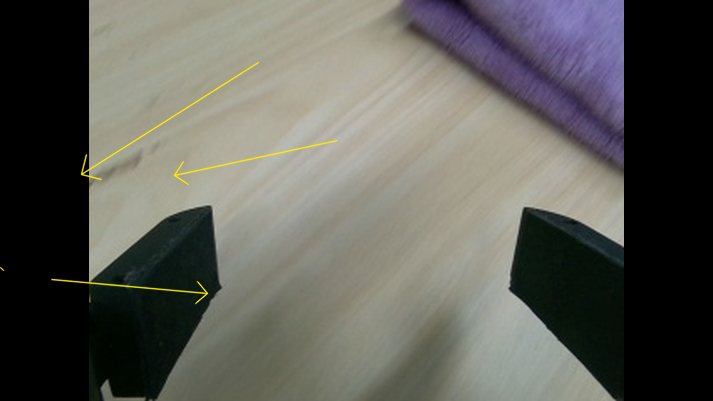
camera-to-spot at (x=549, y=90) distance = 6.4 in
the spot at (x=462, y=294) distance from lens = 5.0 in
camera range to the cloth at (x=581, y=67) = 6.3 in
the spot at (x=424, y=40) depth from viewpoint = 7.3 in
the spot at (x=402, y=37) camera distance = 7.3 in
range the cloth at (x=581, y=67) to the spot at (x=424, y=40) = 2.8 in
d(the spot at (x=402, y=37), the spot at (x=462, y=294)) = 5.1 in
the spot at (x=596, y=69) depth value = 6.3 in
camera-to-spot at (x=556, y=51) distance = 6.3 in
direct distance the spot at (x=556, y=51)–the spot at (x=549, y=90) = 0.7 in
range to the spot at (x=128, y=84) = 6.1 in
